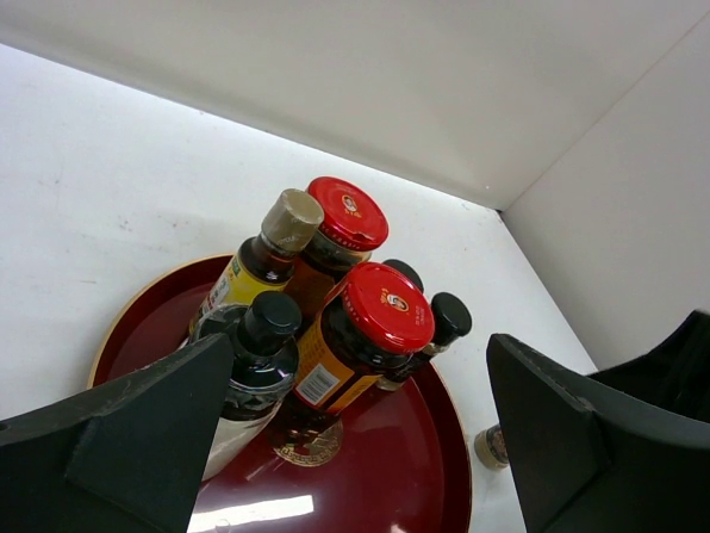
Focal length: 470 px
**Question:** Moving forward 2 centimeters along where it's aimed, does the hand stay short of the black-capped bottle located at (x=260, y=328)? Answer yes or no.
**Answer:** Yes

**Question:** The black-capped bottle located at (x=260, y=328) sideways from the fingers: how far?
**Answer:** That's 4.6 centimeters left.

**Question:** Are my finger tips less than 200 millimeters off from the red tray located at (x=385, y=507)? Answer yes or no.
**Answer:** No

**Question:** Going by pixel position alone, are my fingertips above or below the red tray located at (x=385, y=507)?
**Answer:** In the image, the fingertips are above the red tray located at (x=385, y=507).

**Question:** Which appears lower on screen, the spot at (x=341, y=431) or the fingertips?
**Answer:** The spot at (x=341, y=431) is lower in the photo.

